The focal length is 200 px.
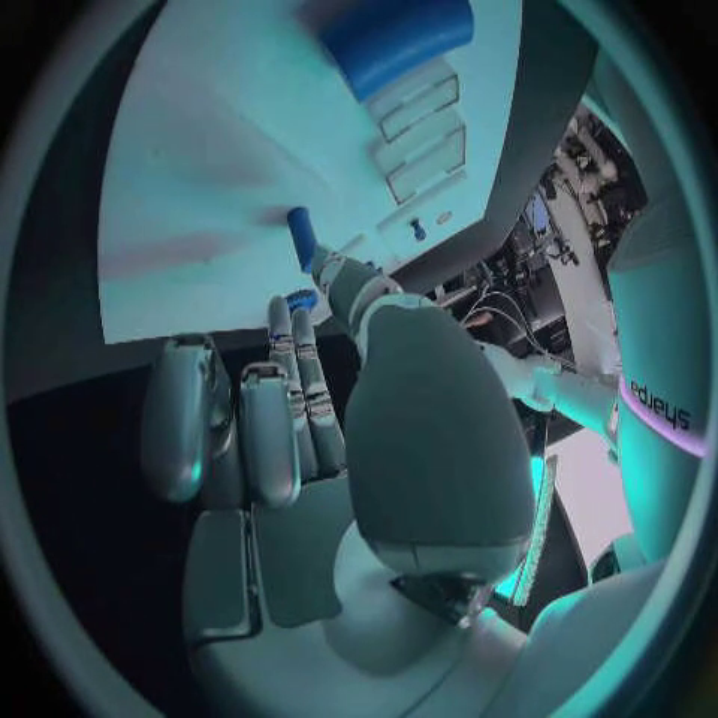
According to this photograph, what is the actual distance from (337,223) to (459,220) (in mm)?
211

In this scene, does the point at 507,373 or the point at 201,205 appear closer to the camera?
the point at 201,205

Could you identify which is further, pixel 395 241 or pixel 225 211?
pixel 395 241

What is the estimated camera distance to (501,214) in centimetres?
29.3

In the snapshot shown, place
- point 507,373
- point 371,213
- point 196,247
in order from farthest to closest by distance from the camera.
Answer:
point 507,373
point 371,213
point 196,247

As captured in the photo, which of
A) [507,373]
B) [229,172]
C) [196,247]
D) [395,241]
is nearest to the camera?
[229,172]

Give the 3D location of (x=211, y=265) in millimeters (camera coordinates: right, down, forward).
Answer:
(-122, -64, 141)

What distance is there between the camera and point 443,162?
0.123 meters

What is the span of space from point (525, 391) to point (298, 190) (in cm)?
54.8

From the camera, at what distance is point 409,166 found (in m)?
0.121

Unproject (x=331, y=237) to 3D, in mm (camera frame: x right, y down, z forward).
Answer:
(-23, -99, 193)

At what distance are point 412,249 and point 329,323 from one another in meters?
0.273

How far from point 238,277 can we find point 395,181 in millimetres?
160

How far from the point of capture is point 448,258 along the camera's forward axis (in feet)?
1.371

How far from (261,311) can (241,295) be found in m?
0.060

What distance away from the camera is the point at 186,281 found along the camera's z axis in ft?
0.447

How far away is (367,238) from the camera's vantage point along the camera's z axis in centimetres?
22.1

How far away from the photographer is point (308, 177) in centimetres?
11.8

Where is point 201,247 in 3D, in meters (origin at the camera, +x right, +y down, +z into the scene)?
(-0.116, -0.067, 0.118)

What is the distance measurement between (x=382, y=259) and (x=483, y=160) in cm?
17.3

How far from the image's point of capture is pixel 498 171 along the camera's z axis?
0.171m

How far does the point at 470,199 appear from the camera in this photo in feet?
0.704

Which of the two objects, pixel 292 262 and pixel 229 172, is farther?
pixel 292 262
